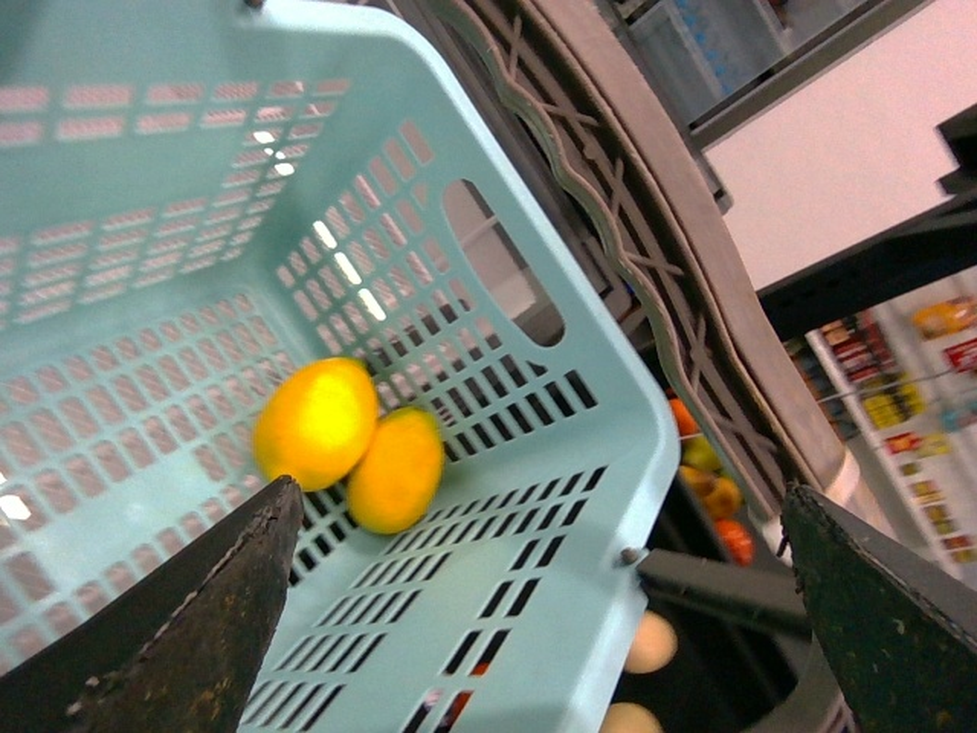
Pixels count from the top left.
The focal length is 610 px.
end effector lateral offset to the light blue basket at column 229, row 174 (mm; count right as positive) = -140
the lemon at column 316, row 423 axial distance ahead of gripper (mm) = 209
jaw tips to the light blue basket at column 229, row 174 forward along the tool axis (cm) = 24.0
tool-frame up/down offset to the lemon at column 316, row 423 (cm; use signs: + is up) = -13.0
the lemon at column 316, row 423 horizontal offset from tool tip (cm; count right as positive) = -10.6
